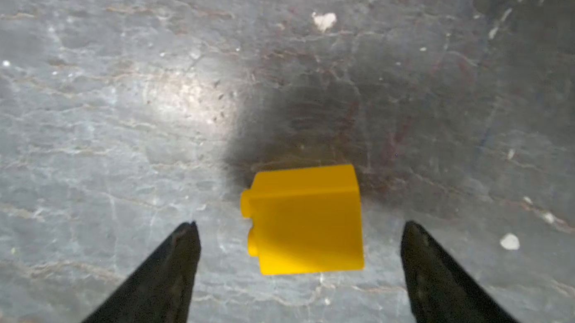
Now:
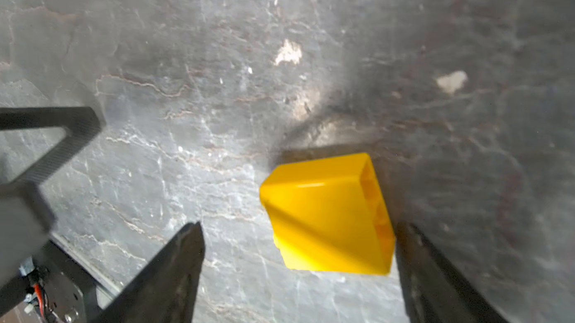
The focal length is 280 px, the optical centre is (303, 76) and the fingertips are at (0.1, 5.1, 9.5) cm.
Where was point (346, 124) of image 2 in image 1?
[231, 49]
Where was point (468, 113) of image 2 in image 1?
[332, 49]
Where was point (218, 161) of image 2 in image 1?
[66, 82]
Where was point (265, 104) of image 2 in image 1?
[144, 19]
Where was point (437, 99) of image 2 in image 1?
[311, 34]
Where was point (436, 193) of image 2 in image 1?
[299, 117]
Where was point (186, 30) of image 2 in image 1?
out of view
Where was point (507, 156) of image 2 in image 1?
[353, 86]
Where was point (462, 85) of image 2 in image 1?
[331, 25]
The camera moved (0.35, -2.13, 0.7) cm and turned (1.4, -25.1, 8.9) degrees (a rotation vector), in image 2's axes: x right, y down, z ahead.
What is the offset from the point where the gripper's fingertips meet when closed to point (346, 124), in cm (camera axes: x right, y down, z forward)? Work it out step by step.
In image 1: (231, 49)
Lens distortion: small
With the camera's turn undone = (231, 49) rotated by (-1.4, 25.1, -8.9) degrees = (353, 58)
Disparity in y = 58 - 124 = -66 px
Pixels from centre = 58 - 76 = -18 px
Depth = (focal length · move down - pixels from centre · move ahead) / disparity = (280 · (-2.13) - (-18) · 0.7) / (-66) = (-596.4 - (-12.6)) / (-66) = -583.8 / (-66) = 8.8 cm
Right of the camera = (x - centre x) · depth / focal length = (346 - 303) · 8.8 / 280 = 1.4 cm
Down from the camera = (y - centre y) · depth / focal length = (124 - 76) · 8.8 / 280 = 1.5 cm
From the fingertips = (right, down, depth) - fingertips = (1.4, 1.5, 8.8) - (0.1, 5.1, 9.5) = (1.3, -3.6, -0.7) cm
Between the fingers? no
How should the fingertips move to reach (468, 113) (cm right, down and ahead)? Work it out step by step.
In image 1: (332, 49)
Lens distortion: small
With the camera's turn undone = (332, 49) rotated by (-1.4, 25.1, -8.9) degrees = (465, 37)
Disparity in y = 37 - 113 = -76 px
Pixels from centre = 37 - 76 = -39 px
Depth = (focal length · move down - pixels from centre · move ahead) / disparity = (280 · (-2.13) - (-39) · 0.7) / (-76) = (-596.4 - (-27.3)) / (-76) = -569.1 / (-76) = 7.5 cm
Right of the camera = (x - centre x) · depth / focal length = (468 - 303) · 7.5 / 280 = 4.4 cm
Down from the camera = (y - centre y) · depth / focal length = (113 - 76) · 7.5 / 280 = 1.0 cm
From the fingertips = (right, down, depth) - fingertips = (4.4, 1.0, 7.5) - (0.1, 5.1, 9.5) = (4.3, -4.1, -2.0) cm
Between the fingers? no
